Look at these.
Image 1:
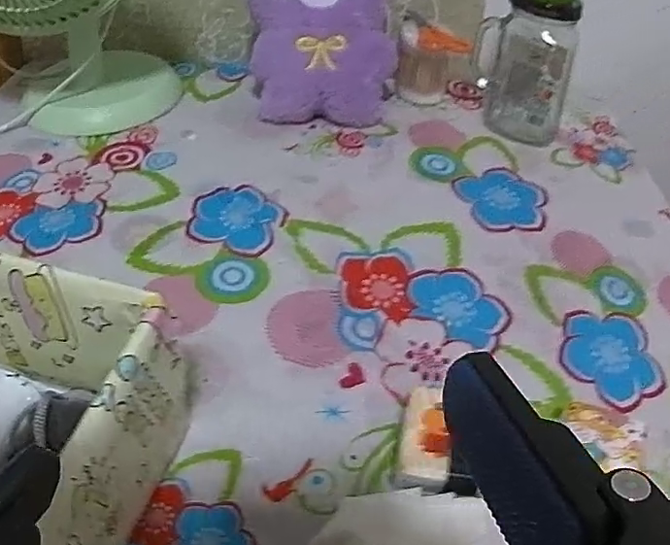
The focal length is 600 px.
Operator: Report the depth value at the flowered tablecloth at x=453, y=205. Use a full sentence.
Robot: The flowered tablecloth at x=453, y=205 sits 477 millimeters from the camera.
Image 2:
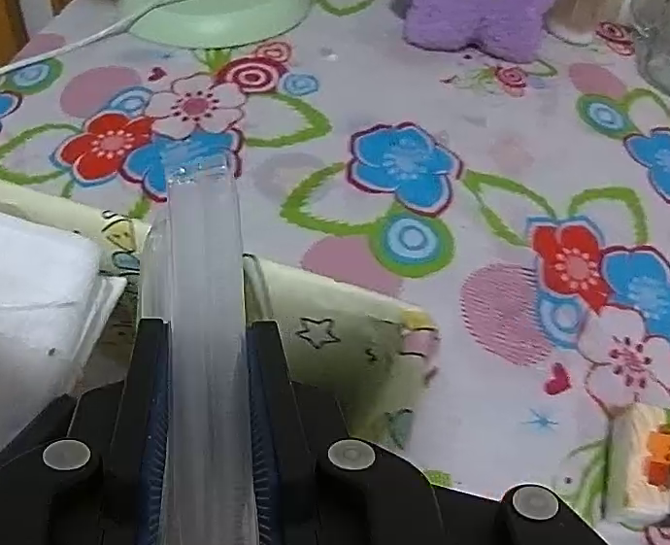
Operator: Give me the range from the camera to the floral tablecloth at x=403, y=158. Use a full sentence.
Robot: The camera's distance to the floral tablecloth at x=403, y=158 comes out to 373 millimeters.
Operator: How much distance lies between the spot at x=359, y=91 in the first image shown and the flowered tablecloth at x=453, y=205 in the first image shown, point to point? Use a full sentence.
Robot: The actual distance between the spot at x=359, y=91 in the first image shown and the flowered tablecloth at x=453, y=205 in the first image shown is close to 147 millimeters.
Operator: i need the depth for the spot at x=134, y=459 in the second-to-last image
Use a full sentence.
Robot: From the lens, the spot at x=134, y=459 in the second-to-last image is about 230 millimeters away.
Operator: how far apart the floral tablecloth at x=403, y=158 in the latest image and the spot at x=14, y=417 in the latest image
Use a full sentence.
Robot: The floral tablecloth at x=403, y=158 in the latest image and the spot at x=14, y=417 in the latest image sit about 294 millimeters from each other.
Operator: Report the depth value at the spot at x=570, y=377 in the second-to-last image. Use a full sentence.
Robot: Looking through the camera, the spot at x=570, y=377 in the second-to-last image is about 354 millimeters away.
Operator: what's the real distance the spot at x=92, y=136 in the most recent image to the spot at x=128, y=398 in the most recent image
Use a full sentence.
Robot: The direct distance between the spot at x=92, y=136 in the most recent image and the spot at x=128, y=398 in the most recent image works out to 322 millimeters.
